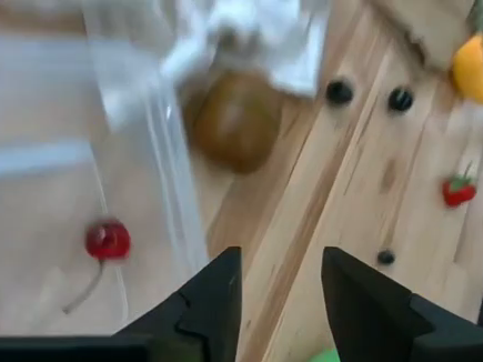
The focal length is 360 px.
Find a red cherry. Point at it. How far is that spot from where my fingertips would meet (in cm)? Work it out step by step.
Where the fingertips would meet: at (288, 266), depth ≈ 11.0 cm
Red cherry: at (106, 234), depth ≈ 20.2 cm
Ahead = object depth − fingertip depth = 20.2 − 11.0 = 9.2 cm
Right of the fingertips ≈ -9.4 cm
Down from the fingertips ≈ -0.1 cm
Total distance = √(ahead² + right² + down²) = √(9.2² + (-9.4)² + (-0.1)²) = 13.2 cm
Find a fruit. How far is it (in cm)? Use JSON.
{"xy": [481, 87], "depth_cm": 42.6}
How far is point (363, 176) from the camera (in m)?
0.34
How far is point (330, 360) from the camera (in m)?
0.29
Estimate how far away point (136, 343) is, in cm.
3.5
